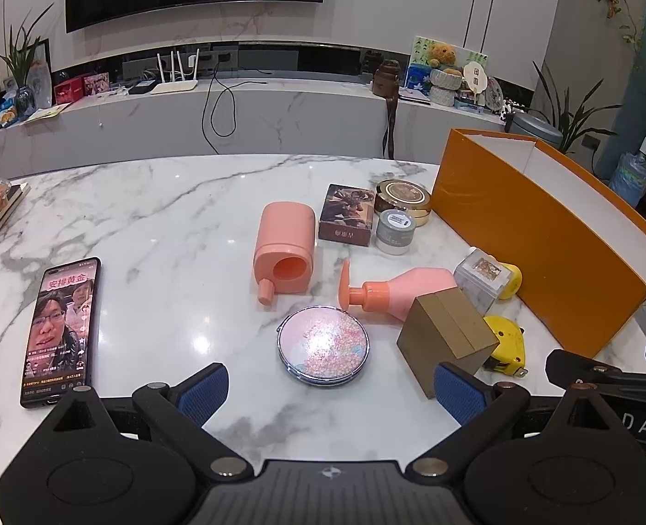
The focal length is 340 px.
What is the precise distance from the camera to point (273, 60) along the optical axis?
55.85 inches

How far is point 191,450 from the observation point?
0.202 feet

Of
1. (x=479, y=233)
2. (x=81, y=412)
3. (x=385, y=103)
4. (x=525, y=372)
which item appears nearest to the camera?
(x=81, y=412)

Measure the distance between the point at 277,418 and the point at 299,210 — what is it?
18.7 cm

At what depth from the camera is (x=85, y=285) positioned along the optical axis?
0.920ft

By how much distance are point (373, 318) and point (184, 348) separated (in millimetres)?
166

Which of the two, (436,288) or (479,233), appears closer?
(436,288)

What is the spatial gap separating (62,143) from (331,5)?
1.417 meters

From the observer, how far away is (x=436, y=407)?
23.8cm

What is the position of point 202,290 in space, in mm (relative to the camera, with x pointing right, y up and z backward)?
(-113, -25, -307)

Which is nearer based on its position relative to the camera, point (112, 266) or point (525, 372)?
point (525, 372)

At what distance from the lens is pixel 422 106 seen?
1.323 meters

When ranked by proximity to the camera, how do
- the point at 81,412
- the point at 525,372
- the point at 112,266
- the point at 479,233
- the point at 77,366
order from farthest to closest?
the point at 479,233 > the point at 112,266 > the point at 525,372 > the point at 77,366 > the point at 81,412

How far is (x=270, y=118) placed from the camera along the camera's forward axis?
1336mm

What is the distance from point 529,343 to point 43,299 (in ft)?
1.613

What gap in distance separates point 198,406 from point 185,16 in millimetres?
1709

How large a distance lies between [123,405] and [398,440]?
0.195m

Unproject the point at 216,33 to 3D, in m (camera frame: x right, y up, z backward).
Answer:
(-0.490, 1.063, -1.271)

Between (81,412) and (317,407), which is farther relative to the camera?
(317,407)

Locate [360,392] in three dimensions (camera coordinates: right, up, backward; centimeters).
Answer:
(2.8, -9.8, -24.5)

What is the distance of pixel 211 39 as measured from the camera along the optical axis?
128.6cm

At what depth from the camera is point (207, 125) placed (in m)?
1.325

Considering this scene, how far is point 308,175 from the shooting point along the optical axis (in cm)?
49.0
